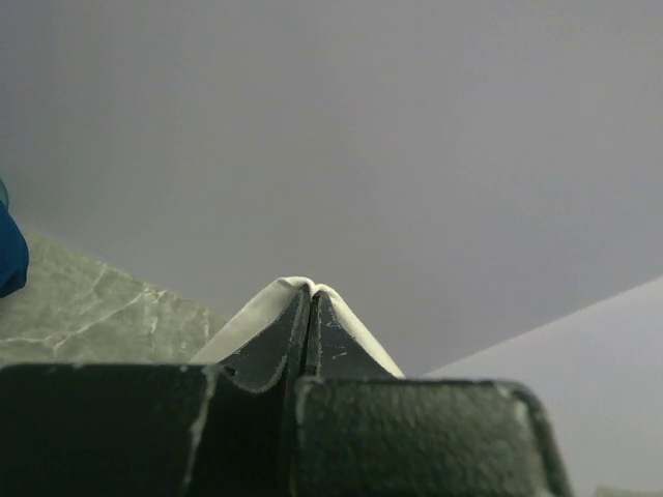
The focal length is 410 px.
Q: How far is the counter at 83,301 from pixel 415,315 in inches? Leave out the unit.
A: 23.7
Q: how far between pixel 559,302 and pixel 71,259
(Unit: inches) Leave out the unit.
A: 36.0
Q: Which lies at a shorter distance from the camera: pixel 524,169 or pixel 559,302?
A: pixel 524,169
